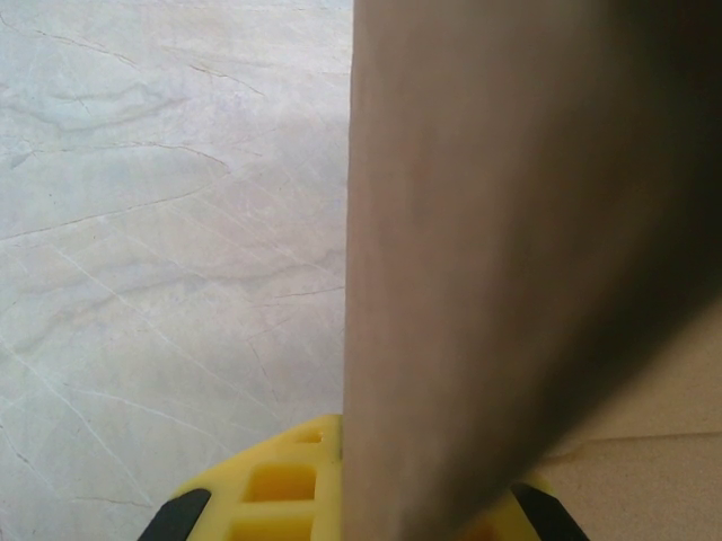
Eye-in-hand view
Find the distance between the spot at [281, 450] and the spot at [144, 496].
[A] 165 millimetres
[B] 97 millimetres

B

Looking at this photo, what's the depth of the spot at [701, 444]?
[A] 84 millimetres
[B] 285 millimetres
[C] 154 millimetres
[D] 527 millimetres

C

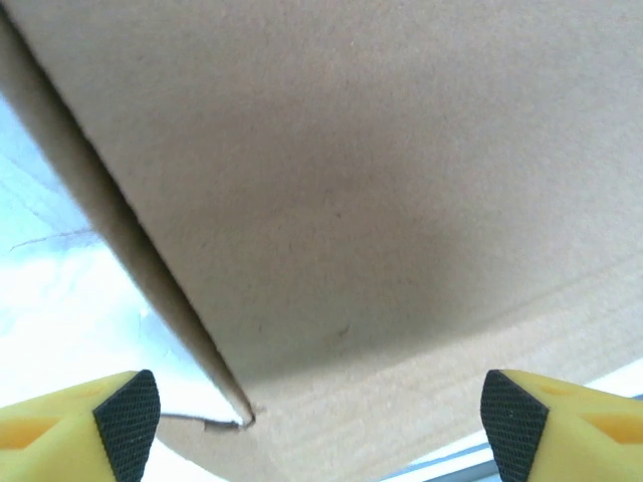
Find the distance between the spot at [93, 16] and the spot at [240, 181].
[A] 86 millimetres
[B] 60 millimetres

B

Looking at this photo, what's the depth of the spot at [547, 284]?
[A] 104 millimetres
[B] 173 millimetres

B

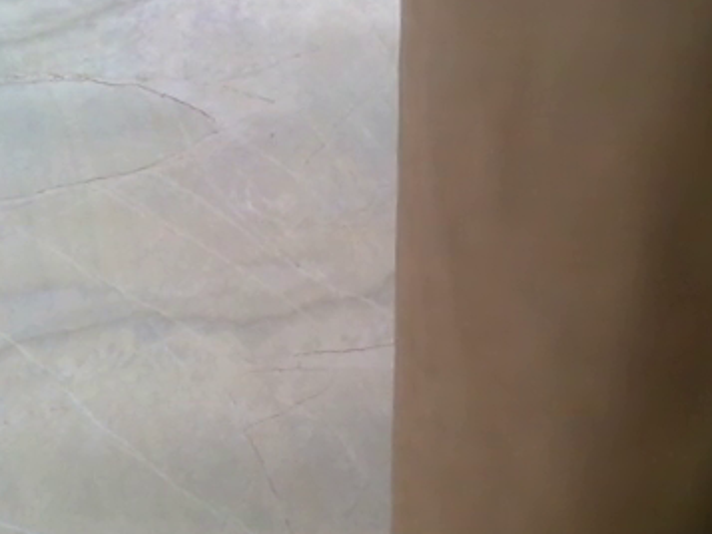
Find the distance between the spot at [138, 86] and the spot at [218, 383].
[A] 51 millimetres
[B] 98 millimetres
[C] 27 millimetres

B

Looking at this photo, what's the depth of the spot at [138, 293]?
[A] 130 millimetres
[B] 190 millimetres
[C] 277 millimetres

B

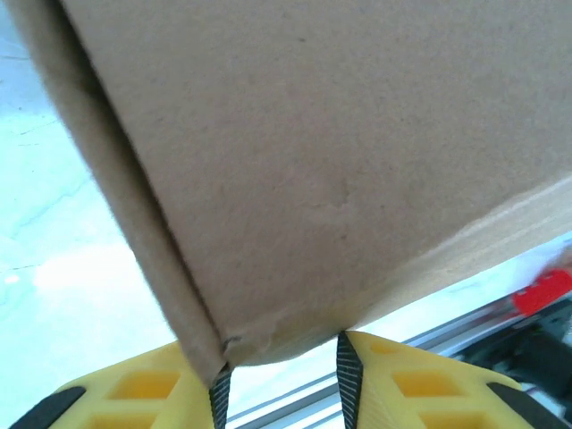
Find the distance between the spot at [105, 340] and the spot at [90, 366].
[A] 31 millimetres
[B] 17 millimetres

B

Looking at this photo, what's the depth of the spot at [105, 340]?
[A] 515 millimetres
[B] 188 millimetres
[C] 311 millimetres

B

